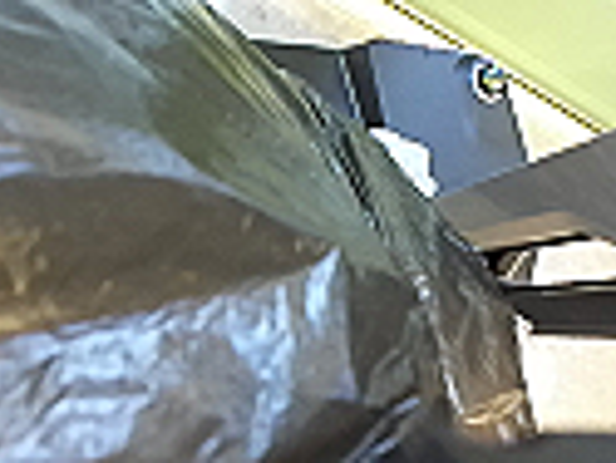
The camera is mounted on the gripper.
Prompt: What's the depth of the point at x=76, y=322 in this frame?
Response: The scene depth at the point at x=76, y=322 is 82 mm.

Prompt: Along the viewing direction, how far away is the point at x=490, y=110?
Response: In camera coordinates, the point at x=490, y=110 has a depth of 626 mm.

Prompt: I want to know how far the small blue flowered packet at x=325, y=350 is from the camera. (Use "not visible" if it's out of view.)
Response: not visible

